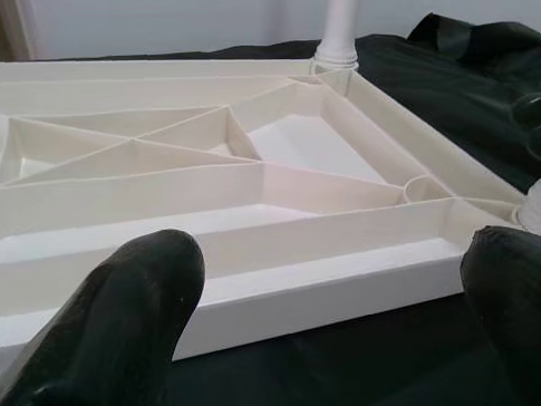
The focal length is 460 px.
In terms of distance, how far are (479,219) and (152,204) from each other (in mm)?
191

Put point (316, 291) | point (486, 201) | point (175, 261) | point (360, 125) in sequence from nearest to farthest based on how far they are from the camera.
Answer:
point (175, 261) → point (316, 291) → point (486, 201) → point (360, 125)

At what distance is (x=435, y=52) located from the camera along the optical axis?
753mm

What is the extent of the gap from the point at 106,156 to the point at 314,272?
154 millimetres

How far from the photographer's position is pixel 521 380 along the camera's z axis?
0.07m

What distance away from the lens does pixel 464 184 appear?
32.1 centimetres

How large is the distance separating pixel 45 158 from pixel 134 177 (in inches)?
4.24

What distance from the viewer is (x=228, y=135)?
1.234 ft

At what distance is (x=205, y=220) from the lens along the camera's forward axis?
28.2cm

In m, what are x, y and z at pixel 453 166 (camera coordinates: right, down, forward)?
(0.135, -0.027, 0.332)

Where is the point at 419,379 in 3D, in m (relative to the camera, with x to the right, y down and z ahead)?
(0.077, 0.091, 0.226)

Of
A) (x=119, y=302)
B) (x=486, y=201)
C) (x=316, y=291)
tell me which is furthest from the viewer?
(x=486, y=201)

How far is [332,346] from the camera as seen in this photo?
0.24 metres

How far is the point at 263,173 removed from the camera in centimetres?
29.8

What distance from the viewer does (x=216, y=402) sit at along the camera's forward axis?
20.9 cm

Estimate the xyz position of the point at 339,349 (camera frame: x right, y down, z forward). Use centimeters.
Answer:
(3.7, 7.8, 23.9)

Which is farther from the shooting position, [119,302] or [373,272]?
[373,272]

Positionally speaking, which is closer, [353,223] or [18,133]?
[353,223]

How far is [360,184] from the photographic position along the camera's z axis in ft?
0.98

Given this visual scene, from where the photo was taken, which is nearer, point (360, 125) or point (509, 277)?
point (509, 277)

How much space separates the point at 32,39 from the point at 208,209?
0.46 metres

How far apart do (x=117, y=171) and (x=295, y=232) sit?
0.456 ft

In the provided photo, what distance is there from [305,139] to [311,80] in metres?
0.09
